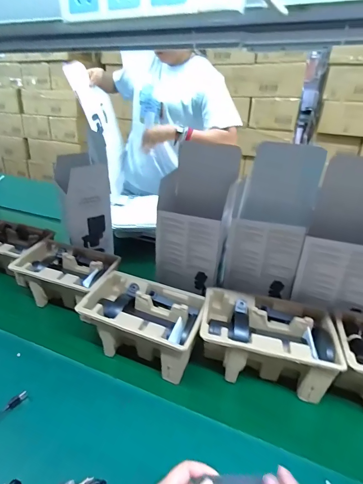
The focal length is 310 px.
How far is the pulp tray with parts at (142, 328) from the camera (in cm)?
61.4
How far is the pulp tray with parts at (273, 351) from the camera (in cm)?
56.9
